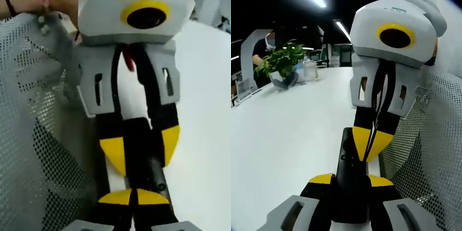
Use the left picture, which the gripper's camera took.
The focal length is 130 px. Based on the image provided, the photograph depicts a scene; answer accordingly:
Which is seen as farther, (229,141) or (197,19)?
(197,19)

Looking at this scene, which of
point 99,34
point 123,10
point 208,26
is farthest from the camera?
point 208,26

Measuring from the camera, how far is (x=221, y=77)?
9.13 inches

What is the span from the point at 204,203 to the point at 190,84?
19.6cm

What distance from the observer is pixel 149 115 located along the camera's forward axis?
0.128 metres

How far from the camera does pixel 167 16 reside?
0.186 feet

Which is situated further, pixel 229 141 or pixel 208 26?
pixel 208 26

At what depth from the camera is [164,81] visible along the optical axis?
0.363ft

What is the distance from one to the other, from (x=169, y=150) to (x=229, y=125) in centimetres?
14.1

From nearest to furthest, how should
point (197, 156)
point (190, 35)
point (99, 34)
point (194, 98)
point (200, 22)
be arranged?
point (99, 34) < point (197, 156) < point (194, 98) < point (190, 35) < point (200, 22)

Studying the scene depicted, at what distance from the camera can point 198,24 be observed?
1.641 feet

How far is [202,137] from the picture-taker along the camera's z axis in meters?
0.156

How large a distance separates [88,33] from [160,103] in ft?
0.268

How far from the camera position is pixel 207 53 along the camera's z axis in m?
0.293

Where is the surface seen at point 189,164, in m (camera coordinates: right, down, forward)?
(0.089, 0.059, 0.138)

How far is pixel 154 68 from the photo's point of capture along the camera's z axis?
0.355 ft

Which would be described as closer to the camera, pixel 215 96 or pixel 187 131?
pixel 187 131

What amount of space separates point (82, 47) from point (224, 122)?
22.4 centimetres

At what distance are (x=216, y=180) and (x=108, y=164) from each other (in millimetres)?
140

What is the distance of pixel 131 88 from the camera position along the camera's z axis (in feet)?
0.680

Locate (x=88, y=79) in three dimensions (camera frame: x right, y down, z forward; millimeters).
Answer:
(-22, -29, 105)

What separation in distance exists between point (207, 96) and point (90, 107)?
0.205 m

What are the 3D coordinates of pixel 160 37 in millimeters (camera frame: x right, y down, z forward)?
(33, -61, 87)
